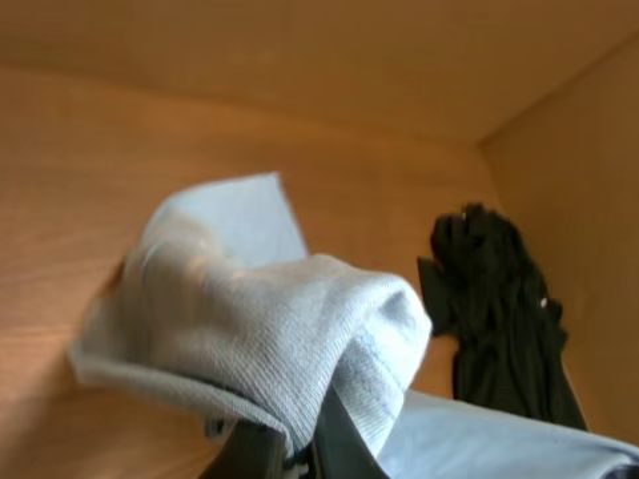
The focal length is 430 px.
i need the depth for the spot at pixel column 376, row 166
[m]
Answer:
0.889
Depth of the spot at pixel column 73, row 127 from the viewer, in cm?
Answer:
57.4
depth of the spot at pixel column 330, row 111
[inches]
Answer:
33.0
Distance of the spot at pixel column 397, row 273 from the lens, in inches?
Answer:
31.5
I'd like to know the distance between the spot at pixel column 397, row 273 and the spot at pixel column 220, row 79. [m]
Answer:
0.454
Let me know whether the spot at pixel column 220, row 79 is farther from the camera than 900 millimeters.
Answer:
nope
